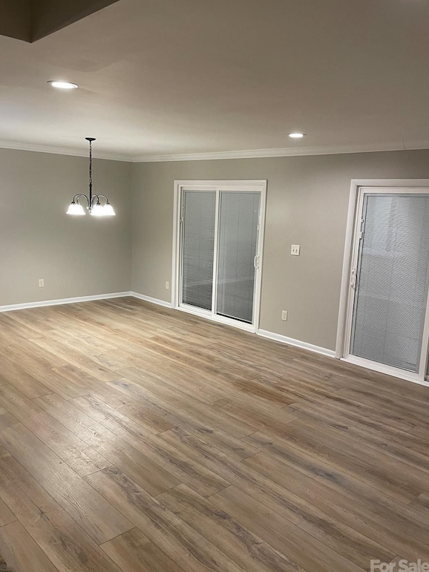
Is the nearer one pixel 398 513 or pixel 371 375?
pixel 398 513

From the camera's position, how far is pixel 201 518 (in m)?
2.45

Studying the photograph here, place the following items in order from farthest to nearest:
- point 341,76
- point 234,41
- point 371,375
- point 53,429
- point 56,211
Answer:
point 56,211, point 371,375, point 53,429, point 341,76, point 234,41

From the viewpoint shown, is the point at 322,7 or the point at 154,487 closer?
the point at 322,7

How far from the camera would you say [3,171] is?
6061 millimetres

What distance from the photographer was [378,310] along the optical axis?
4706 mm

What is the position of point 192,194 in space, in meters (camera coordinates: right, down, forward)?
(-0.31, -1.29, 6.58)

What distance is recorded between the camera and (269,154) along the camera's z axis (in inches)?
213

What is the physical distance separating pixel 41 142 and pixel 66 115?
258cm

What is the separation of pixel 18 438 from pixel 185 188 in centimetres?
434

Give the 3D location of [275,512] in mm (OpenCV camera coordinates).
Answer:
(333, 1234, 2531)

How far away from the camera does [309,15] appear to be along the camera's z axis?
1.51 meters

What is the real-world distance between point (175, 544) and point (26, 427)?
1568mm

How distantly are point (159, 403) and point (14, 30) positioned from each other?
2799mm

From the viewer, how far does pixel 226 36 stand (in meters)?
1.71

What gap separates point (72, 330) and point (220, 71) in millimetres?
4238

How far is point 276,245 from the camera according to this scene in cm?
551

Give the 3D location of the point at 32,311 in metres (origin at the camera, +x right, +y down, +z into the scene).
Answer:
(-2.56, 0.35, 6.49)

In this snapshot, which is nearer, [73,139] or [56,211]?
[73,139]

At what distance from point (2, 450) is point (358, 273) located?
11.8ft

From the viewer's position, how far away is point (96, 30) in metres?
1.67

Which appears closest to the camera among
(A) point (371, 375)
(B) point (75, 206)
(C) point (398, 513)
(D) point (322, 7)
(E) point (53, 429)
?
(D) point (322, 7)

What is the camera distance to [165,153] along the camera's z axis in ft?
21.2
